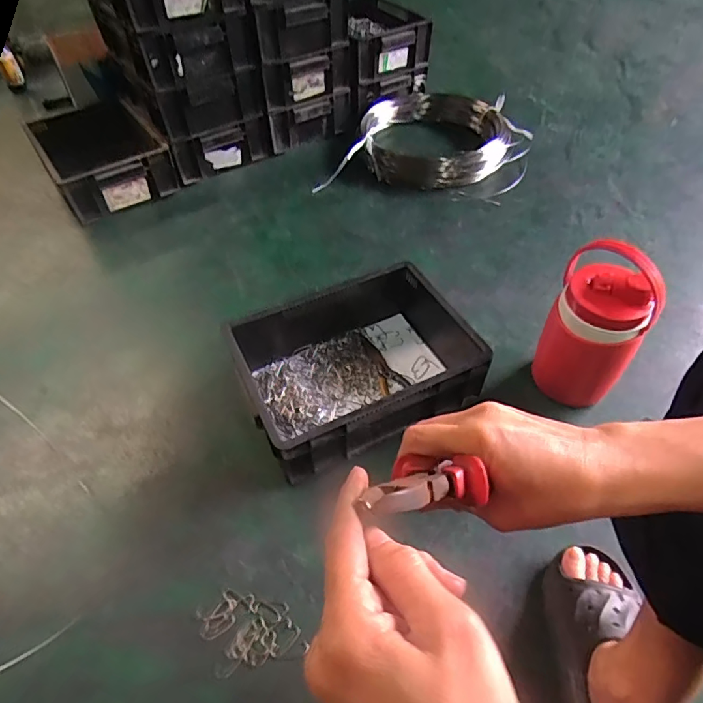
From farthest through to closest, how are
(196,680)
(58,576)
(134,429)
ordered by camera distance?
1. (134,429)
2. (58,576)
3. (196,680)

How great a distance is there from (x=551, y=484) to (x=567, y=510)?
0.017 meters

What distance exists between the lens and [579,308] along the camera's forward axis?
2.197ft

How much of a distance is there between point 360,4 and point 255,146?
1.643 ft

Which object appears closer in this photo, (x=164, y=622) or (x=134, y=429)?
(x=164, y=622)

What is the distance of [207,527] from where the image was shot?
0.674 m

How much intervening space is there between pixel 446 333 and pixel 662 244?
606mm

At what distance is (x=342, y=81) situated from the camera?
127.8 centimetres

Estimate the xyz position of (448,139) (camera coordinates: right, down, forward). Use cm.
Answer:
(26.4, -57.6, 136.3)

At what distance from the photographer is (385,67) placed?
1367mm

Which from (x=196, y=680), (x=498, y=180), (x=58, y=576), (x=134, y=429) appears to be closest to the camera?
(x=196, y=680)

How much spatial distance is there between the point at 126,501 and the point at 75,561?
3.59 inches

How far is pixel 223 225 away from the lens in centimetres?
115.7

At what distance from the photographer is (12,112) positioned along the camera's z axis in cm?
156.7

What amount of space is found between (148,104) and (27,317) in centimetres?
55.8

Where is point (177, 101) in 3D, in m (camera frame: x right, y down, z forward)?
(-0.380, -0.547, 1.095)

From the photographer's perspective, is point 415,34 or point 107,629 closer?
point 107,629

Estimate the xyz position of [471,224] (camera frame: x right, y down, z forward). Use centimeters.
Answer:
(27.3, -29.1, 114.2)

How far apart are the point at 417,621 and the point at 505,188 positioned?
1148 mm

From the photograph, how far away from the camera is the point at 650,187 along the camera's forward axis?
1.300 m

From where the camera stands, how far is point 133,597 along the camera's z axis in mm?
613

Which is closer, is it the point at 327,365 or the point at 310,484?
the point at 310,484

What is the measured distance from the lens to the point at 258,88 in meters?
1.185
